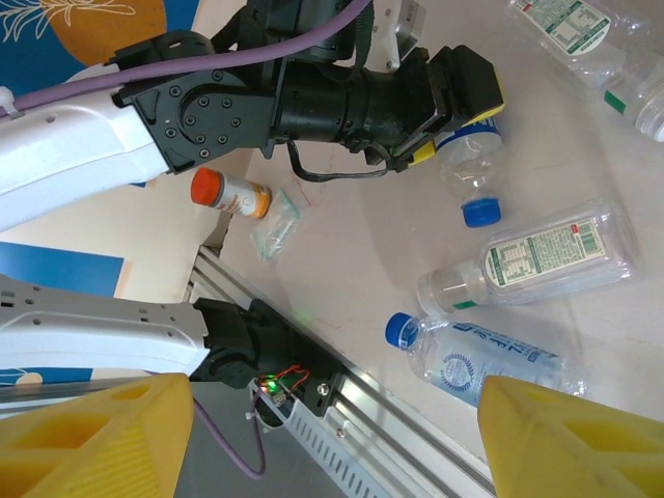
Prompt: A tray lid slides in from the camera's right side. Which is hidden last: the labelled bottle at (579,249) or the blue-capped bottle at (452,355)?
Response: the blue-capped bottle

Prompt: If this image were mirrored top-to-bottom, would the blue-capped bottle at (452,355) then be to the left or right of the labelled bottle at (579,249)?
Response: left

